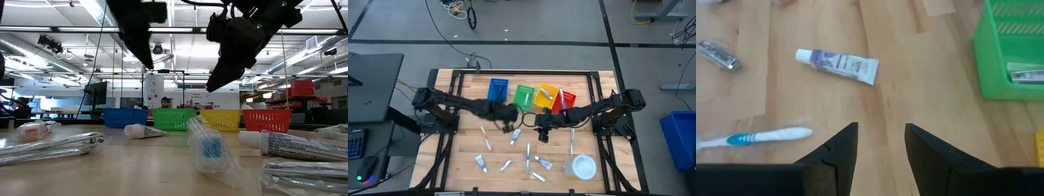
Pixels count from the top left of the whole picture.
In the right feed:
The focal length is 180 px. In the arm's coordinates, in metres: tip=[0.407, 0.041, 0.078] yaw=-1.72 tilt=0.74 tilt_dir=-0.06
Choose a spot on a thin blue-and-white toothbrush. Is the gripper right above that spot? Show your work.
Thin blue-and-white toothbrush: at (762, 137)
Going straight down, the gripper lands at: (884, 146)
Offset right in the image ≈ -0.133 m
Offset up in the image ≈ 0.008 m
Image right, in the arm's axes = (cos(yaw), sin(yaw)) = (cos(-1.72), sin(-1.72)) = (-0.149, -0.989)
Image up, in the arm's axes = (-sin(yaw), cos(yaw)) = (0.989, -0.149)
Move = offset right * image right + offset up * image up = -0.133 * (-0.149, -0.989) + 0.008 * (0.989, -0.149) = (0.028, 0.130) m
Goal = tip + move = (0.407, 0.041) + (0.028, 0.130) = (0.435, 0.171) m
Distance to move = sqrt(0.028^2 + 0.130^2) = 0.133 m
Lined up (within 0.02 m)? 0.133 >= 0.02, so no
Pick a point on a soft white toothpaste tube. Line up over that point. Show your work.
Soft white toothpaste tube: at (838, 64)
Going straight down, the gripper lands at: (884, 146)
Offset right in the image ≈ -0.053 m
Offset up in the image ≈ 0.094 m
Image right, in the arm's axes = (cos(yaw), sin(yaw)) = (cos(-1.72), sin(-1.72)) = (-0.149, -0.989)
Image up, in the arm's axes = (-sin(yaw), cos(yaw)) = (0.989, -0.149)
Move = offset right * image right + offset up * image up = -0.053 * (-0.149, -0.989) + 0.094 * (0.989, -0.149) = (0.101, 0.038) m
Goal = tip + move = (0.407, 0.041) + (0.101, 0.038) = (0.508, 0.079) m
Distance to move = sqrt(0.101^2 + 0.038^2) = 0.108 m
Lined up already (within 0.02 m)? 0.108 >= 0.02, so no
